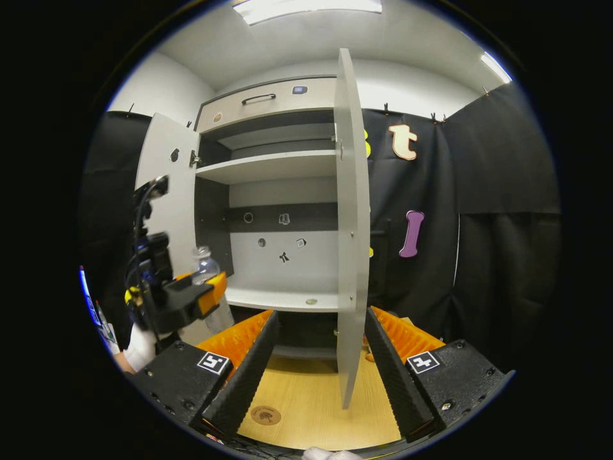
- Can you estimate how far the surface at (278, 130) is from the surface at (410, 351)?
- 725 mm.
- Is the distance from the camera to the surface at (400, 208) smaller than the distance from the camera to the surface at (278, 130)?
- No.
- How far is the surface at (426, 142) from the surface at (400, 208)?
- 570 mm.
